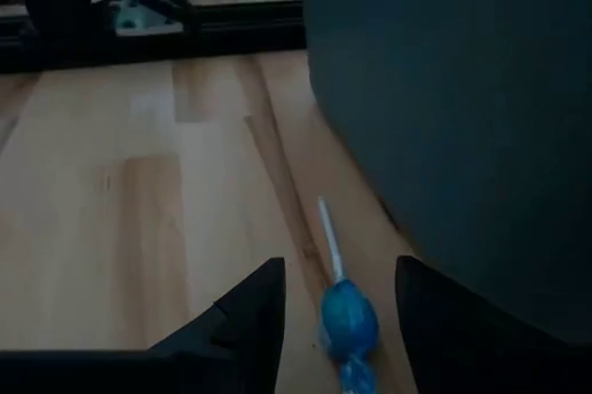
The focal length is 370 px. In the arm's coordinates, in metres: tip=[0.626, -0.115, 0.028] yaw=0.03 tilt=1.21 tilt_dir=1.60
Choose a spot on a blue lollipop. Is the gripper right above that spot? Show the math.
Blue lollipop: at (347, 330)
Spot straight below the gripper: (328, 310)
Offset right in the picture: about 0.006 m
Offset up in the picture: about -0.007 m
Picture right, in the arm's axes = (cos(yaw), sin(yaw)) = (cos(0.03), sin(0.03)) = (1.000, 0.030)
Picture up, in the arm's axes = (-sin(yaw), cos(yaw)) = (-0.030, 1.000)
Move = offset right * picture right + offset up * picture up = 0.006 * (1.000, 0.030) + (-0.007) * (-0.030, 1.000) = (0.006, -0.007) m
New position = tip + move = (0.626, -0.115) + (0.006, -0.007) = (0.632, -0.122) m
Length of the move = sqrt(0.006^2 + (-0.007)^2) = 0.009 m
Lined up (within 0.02 m)? 0.009 < 0.02, so yes
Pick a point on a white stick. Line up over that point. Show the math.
White stick: at (340, 276)
Spot straight below the gripper: (328, 310)
Offset right in the picture: about 0.007 m
Offset up in the picture: about 0.021 m
Picture right, in the arm's axes = (cos(yaw), sin(yaw)) = (cos(0.03), sin(0.03)) = (1.000, 0.030)
Picture up, in the arm's axes = (-sin(yaw), cos(yaw)) = (-0.030, 1.000)
Move = offset right * picture right + offset up * picture up = 0.007 * (1.000, 0.030) + 0.021 * (-0.030, 1.000) = (0.006, 0.021) m
New position = tip + move = (0.626, -0.115) + (0.006, 0.021) = (0.632, -0.094) m
Length of the move = sqrt(0.006^2 + 0.021^2) = 0.022 m
Lined up before moving (within 0.02 m)? 0.022 >= 0.02, so no
